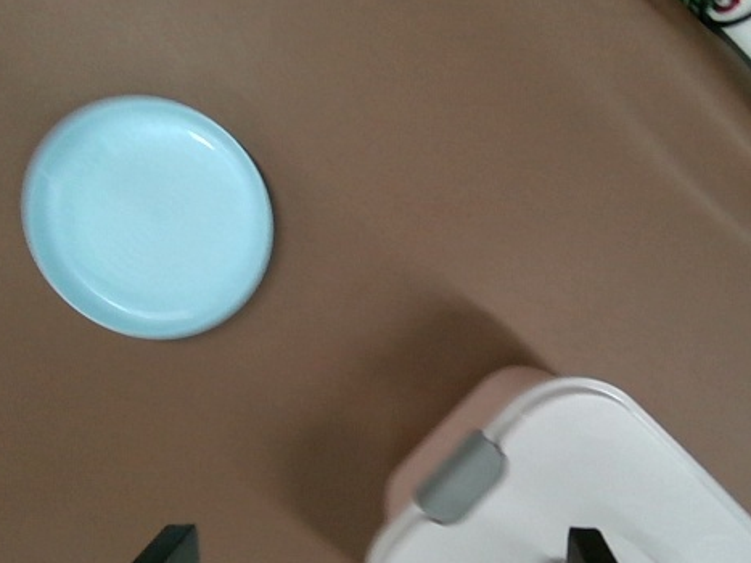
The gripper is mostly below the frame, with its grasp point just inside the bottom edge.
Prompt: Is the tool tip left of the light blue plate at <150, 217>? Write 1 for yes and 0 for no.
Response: 0

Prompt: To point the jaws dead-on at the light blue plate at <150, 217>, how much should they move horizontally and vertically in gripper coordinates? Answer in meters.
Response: 0.208 m left / 0.119 m up.

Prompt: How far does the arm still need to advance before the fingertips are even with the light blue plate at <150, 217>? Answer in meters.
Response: 0.346 m.

